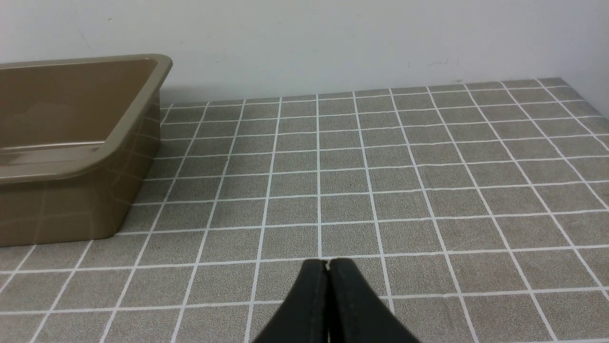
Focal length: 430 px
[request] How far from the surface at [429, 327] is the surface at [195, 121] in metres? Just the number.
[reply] 0.380
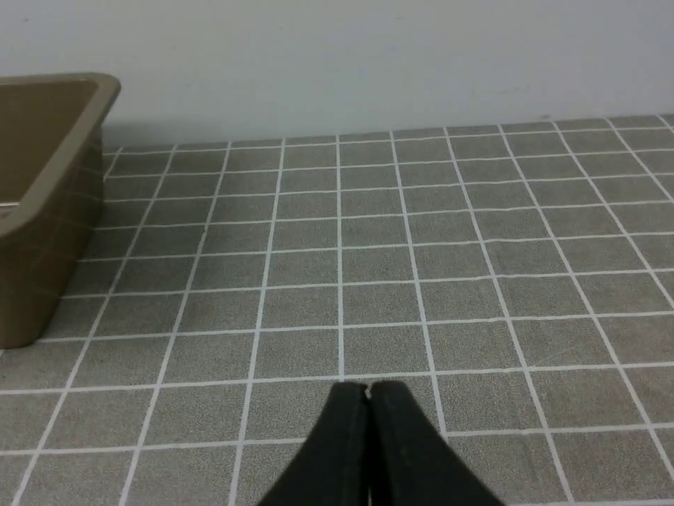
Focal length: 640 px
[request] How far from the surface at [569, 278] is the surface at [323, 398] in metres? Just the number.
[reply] 0.176
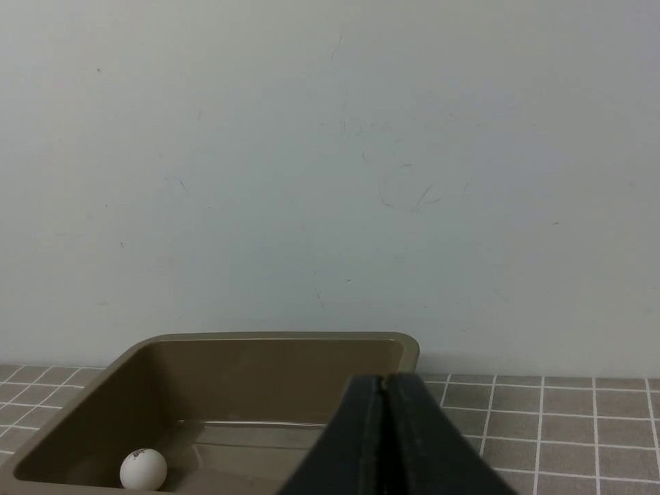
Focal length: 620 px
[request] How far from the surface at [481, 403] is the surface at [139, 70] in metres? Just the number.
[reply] 0.475
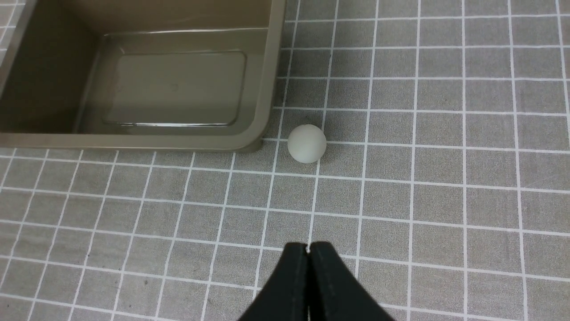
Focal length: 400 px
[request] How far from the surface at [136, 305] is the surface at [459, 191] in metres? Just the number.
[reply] 0.347
